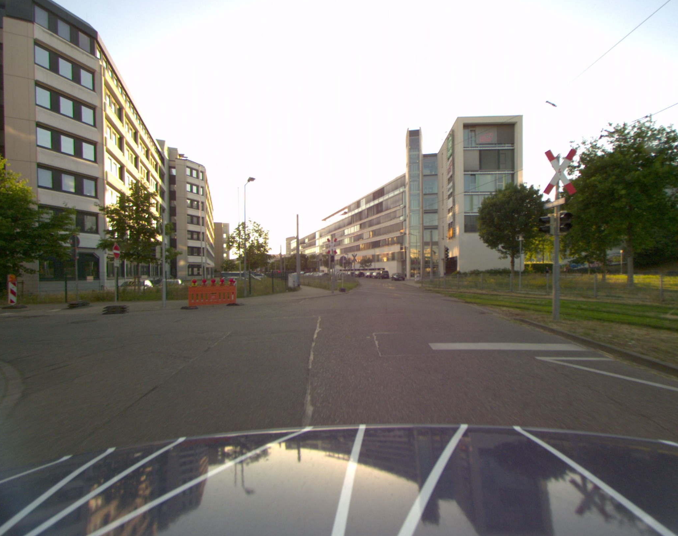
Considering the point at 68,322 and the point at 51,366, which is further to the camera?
the point at 68,322

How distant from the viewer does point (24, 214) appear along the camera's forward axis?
20.3 metres

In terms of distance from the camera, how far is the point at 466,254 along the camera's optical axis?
143 ft

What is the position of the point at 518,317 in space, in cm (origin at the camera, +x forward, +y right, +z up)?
(941, 596, -162)

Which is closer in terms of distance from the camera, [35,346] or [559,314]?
[35,346]

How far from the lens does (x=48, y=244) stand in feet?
65.7

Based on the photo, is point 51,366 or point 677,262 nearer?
point 51,366

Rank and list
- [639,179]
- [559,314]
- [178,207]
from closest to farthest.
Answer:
[559,314] < [639,179] < [178,207]

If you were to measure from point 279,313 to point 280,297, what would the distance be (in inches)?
301

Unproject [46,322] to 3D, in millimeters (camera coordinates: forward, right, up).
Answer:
(12216, -10867, -2070)

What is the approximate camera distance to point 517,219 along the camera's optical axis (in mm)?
29488

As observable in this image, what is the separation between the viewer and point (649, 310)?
10033 millimetres

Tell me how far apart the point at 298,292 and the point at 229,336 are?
1586 cm

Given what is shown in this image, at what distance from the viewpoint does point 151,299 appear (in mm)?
18522

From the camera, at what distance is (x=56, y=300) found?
18.3 metres

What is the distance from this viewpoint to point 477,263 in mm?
43405

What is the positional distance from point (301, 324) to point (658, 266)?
67.4 meters

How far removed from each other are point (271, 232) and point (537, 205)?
26033 millimetres

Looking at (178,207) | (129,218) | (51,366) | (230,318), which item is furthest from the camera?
(178,207)

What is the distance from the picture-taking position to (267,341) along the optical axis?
24.7ft

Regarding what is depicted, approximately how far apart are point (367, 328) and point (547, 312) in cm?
705

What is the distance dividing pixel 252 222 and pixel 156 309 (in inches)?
419

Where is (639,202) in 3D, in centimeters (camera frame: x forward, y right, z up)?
(1499, 1630, 356)
